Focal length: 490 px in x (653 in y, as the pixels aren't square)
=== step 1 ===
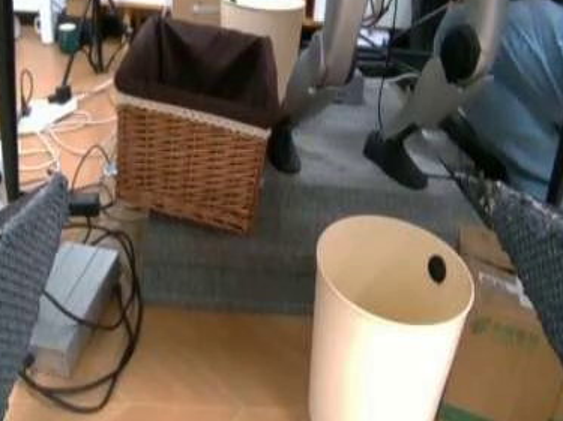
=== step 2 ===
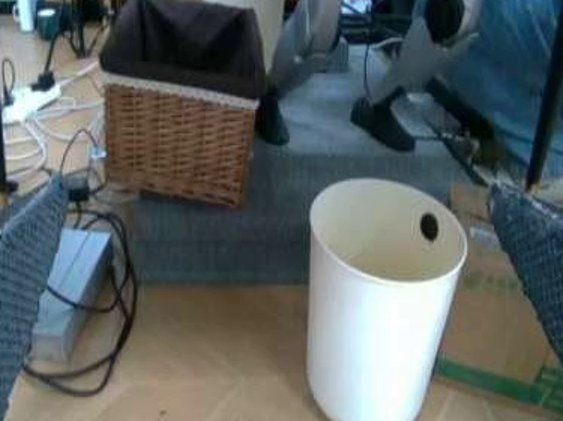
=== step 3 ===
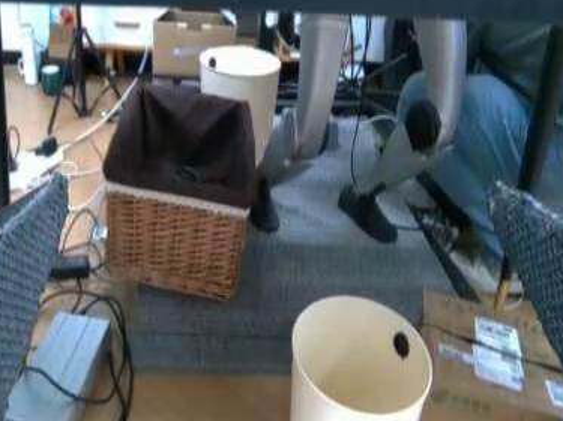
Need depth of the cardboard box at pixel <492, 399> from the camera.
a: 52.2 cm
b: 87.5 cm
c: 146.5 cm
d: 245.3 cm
b: 87.5 cm
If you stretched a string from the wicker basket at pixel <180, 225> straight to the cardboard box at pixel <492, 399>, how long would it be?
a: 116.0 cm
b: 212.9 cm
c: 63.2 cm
c: 63.2 cm
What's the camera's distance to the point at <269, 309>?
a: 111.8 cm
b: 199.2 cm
a: 111.8 cm
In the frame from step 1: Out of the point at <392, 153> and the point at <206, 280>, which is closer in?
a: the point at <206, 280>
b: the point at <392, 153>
a: the point at <206, 280>
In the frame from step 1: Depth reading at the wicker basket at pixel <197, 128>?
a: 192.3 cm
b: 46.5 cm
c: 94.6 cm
c: 94.6 cm
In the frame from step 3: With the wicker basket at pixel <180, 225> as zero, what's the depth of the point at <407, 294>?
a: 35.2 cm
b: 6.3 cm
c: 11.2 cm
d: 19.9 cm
d: 19.9 cm
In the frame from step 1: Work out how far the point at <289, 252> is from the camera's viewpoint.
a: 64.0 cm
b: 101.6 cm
b: 101.6 cm
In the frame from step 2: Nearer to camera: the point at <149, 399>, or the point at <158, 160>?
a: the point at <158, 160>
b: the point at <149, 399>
b: the point at <149, 399>
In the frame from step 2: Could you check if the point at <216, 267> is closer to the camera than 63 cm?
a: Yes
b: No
b: No
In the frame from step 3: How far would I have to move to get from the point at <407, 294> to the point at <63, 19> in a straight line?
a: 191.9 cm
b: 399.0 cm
a: 191.9 cm
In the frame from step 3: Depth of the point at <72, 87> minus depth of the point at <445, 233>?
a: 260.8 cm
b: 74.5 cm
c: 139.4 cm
b: 74.5 cm
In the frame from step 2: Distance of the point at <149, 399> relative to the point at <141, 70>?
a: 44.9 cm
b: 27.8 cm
a: 44.9 cm
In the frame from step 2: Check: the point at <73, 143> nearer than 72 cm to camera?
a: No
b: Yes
a: No
